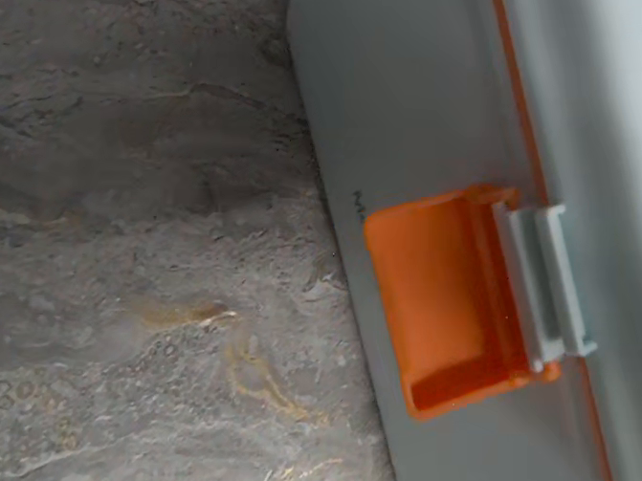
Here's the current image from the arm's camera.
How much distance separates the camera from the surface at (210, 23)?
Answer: Approximately 240 mm.
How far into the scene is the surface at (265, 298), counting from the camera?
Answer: Estimated at 244 mm.
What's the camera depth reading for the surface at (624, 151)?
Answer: The camera is 117 mm from the surface at (624, 151).
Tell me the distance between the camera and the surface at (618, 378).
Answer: About 128 mm.
